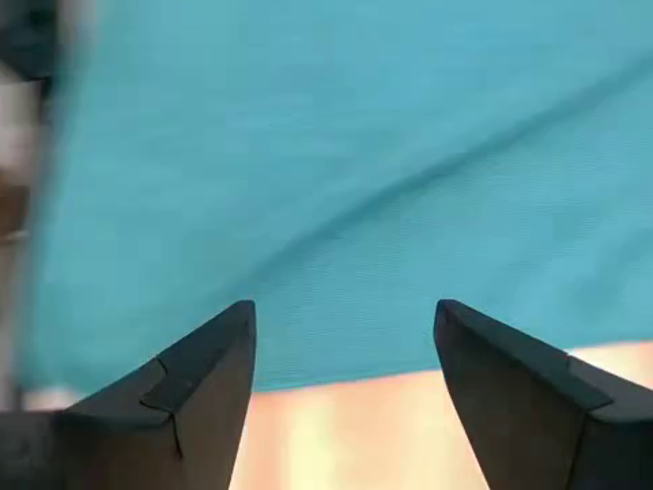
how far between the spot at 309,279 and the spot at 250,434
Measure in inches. about 3.3 in
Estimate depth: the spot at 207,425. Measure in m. about 0.067 m
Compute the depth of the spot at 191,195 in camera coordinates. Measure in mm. about 231 mm
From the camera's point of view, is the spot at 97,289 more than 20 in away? no
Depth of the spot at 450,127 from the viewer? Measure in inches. about 9.4 in
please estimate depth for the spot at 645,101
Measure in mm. about 241 mm
